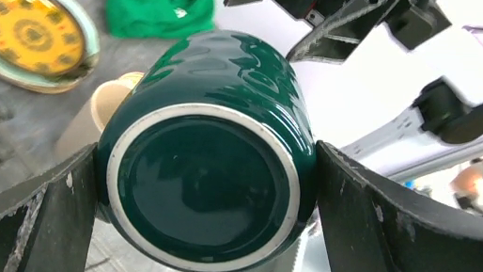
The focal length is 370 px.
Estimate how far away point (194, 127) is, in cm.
11.5
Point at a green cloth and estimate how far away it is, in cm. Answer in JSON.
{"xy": [148, 7], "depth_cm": 72.6}
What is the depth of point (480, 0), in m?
0.742
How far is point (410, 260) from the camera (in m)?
0.073
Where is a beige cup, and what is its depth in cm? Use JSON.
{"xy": [83, 131], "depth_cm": 42.4}
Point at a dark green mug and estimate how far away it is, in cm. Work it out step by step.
Location: (206, 178)
Edges: (98, 158), (313, 148)
Size in pixels = sqrt((313 - 98)^2 + (158 - 148)^2) = 215 px
Physical size ≈ 7.2 cm
Distance = focal length * physical size / size in pixels = 370 * 7.2 / 215 = 12.4 cm
